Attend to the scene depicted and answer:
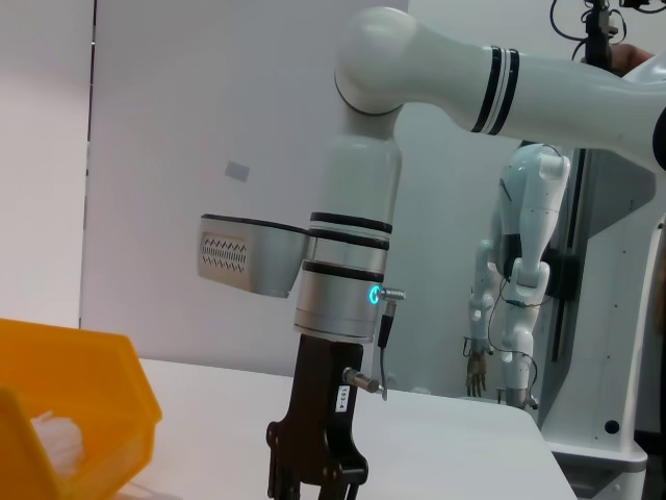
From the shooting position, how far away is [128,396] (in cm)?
49.7

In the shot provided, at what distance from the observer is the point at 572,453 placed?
188.3cm

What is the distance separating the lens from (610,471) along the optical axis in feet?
6.205

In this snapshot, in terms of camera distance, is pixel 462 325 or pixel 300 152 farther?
pixel 462 325

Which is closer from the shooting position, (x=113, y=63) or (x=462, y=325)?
(x=113, y=63)

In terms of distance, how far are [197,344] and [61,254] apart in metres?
0.202

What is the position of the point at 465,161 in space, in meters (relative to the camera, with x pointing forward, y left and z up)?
(2.491, -0.546, 0.356)

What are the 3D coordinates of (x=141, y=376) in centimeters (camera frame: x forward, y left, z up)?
(50.0, 14.5, -9.7)

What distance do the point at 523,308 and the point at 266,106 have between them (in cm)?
115.9

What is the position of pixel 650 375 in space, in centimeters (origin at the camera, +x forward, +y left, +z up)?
(206.6, -104.7, -39.6)

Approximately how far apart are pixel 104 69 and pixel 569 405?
165.7 cm

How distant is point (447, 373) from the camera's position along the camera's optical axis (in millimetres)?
2585

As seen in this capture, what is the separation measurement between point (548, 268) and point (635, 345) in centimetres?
40.7

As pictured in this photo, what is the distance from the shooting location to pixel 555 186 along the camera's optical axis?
1763mm

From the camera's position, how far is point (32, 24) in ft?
2.247

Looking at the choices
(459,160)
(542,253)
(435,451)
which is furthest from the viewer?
(459,160)

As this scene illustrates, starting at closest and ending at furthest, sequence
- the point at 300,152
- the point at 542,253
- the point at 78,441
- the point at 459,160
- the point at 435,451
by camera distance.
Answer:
the point at 78,441 < the point at 435,451 < the point at 300,152 < the point at 542,253 < the point at 459,160

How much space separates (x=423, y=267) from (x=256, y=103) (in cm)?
182.2

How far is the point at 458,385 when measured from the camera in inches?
101.80

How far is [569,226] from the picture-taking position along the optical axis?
1942mm

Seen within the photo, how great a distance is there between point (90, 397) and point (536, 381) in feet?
5.521

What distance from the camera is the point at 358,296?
39.5 cm

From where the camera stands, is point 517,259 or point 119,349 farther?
point 517,259
